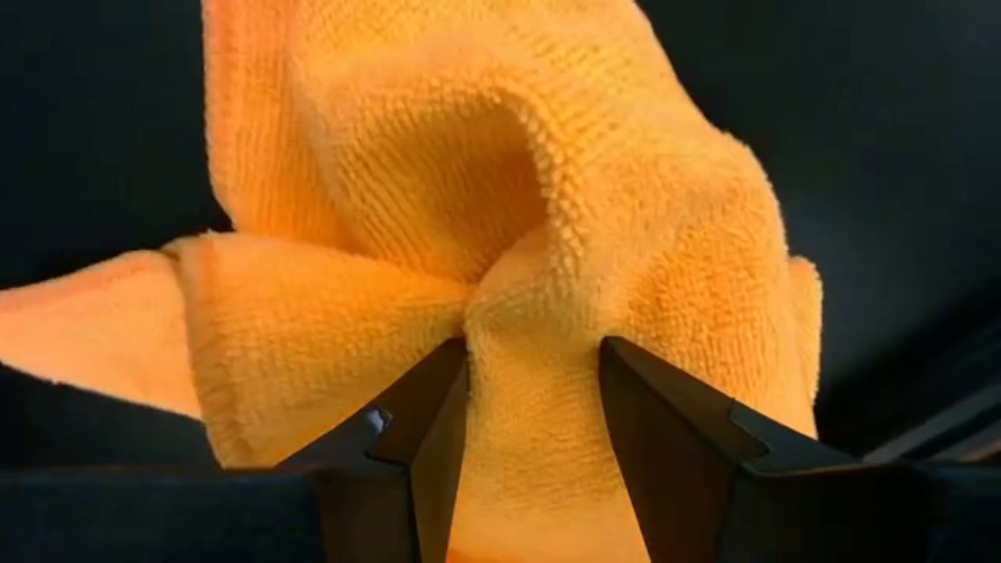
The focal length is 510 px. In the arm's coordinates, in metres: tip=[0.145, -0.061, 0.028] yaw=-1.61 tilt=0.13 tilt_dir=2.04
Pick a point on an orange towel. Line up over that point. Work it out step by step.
Orange towel: at (516, 251)
Spot straight below the gripper: (548, 367)
Error right in the picture ≈ -0.007 m
Error up in the picture ≈ 0.030 m
Picture right, in the arm's axes = (cos(yaw), sin(yaw)) = (cos(-1.61), sin(-1.61)) = (-0.039, -0.999)
Picture up, in the arm's axes = (-sin(yaw), cos(yaw)) = (0.999, -0.039)
Move = error right × picture right + error up × picture up = -0.007 × (-0.039, -0.999) + 0.030 × (0.999, -0.039) = (0.030, 0.006) m
New position = tip + move = (0.145, -0.061) + (0.030, 0.006) = (0.175, -0.055) m
Distance to move = √(0.030² + 0.006²) = 0.031 m
Lined up before the move (within 0.02 m)? 0.031 ≥ 0.02, so no
